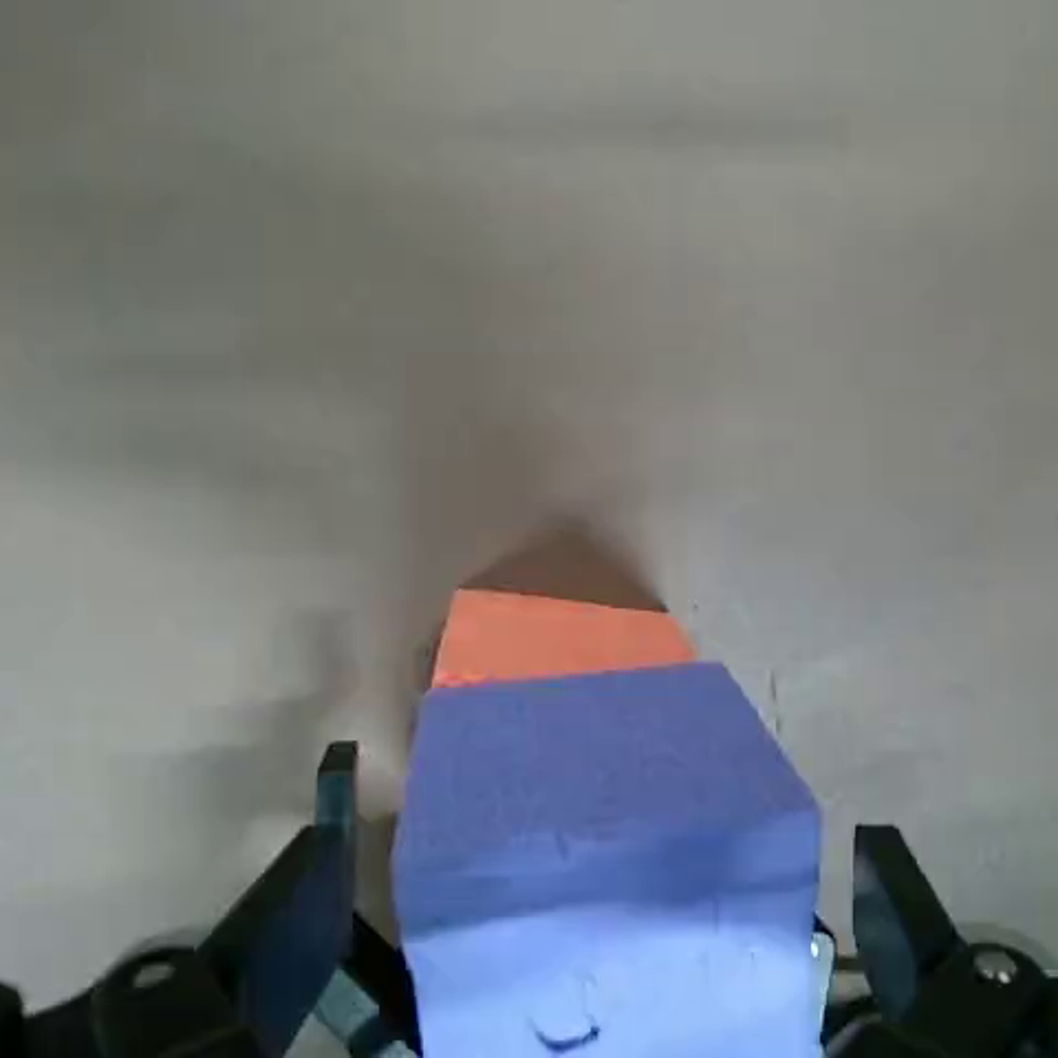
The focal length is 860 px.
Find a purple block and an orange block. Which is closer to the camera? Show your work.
Purple block: pixel (605, 854), depth ≈ 11.2 cm
Orange block: pixel (499, 638), depth ≈ 19.6 cm
Compare the depths: 11.2 < 19.6
Closer to the camera: purple block
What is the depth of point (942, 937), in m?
0.105
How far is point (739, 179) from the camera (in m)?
0.215
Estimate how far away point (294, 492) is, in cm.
21.3
